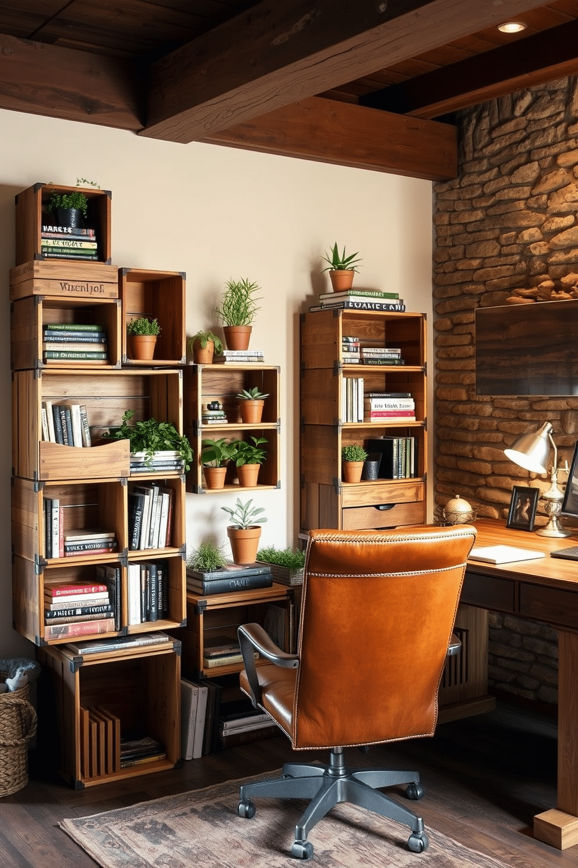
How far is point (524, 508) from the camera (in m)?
3.986
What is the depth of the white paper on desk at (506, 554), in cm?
334.0
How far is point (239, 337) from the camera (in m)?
4.070
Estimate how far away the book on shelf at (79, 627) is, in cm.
344.1
